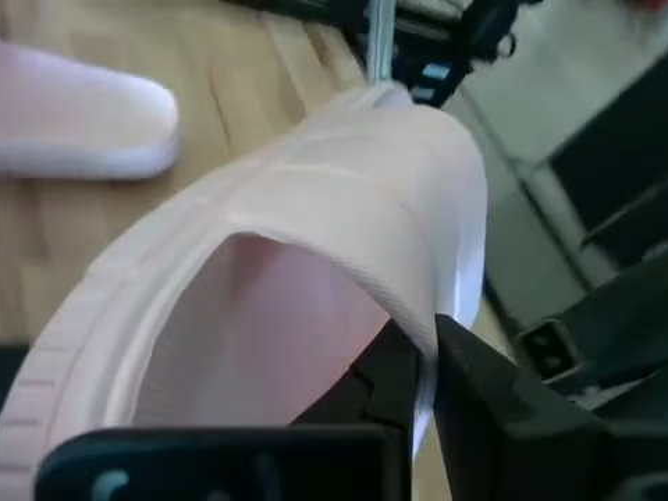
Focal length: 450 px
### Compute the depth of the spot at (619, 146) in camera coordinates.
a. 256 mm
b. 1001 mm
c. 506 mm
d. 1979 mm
d

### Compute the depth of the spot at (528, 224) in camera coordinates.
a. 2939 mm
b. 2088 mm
b

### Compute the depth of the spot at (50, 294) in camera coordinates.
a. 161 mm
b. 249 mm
b

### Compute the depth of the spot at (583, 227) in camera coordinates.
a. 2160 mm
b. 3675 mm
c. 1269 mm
a

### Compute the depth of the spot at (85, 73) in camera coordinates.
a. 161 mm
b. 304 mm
b

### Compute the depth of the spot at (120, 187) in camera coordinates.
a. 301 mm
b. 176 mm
a

